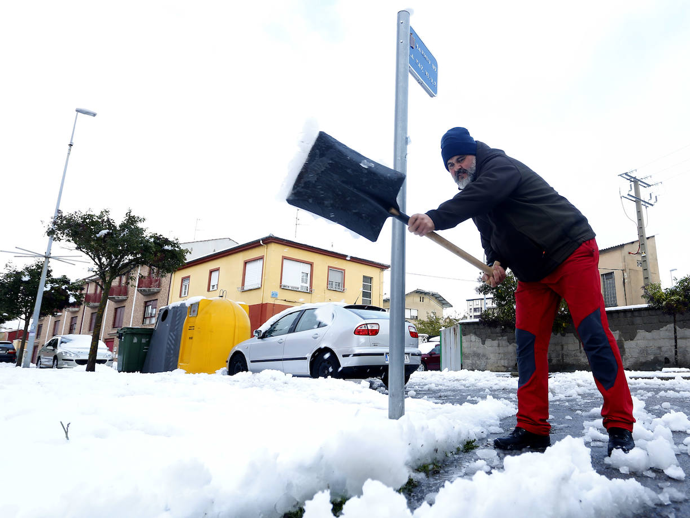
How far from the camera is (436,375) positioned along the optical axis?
10.3 m

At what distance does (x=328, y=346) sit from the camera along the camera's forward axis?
6.28m

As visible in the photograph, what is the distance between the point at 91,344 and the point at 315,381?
11713 millimetres

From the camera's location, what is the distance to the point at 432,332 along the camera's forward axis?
37.0 m

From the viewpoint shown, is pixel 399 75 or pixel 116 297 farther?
pixel 116 297

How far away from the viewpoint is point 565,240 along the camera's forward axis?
2.30 metres

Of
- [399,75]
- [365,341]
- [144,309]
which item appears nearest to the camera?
[399,75]

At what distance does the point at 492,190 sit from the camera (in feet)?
7.54

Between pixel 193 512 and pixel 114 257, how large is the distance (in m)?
15.8

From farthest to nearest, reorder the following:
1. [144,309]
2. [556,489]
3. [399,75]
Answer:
[144,309]
[399,75]
[556,489]

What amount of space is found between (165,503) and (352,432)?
0.64 metres

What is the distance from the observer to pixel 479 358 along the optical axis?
44.2 feet

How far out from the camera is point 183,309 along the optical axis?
9296mm

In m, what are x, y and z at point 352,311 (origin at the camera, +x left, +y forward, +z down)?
(-0.11, 6.55, 0.76)

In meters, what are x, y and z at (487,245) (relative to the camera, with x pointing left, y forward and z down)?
(-0.91, 2.85, -0.08)

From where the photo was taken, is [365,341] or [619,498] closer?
[619,498]

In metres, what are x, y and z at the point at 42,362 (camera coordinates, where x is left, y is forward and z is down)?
(12.39, 18.77, 4.23)

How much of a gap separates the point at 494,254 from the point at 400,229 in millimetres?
628

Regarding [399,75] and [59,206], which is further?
[59,206]

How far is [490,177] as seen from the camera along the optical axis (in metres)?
2.34

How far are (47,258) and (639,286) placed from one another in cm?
2952

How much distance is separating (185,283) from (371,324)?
80.1 feet

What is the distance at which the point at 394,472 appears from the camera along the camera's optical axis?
154 cm
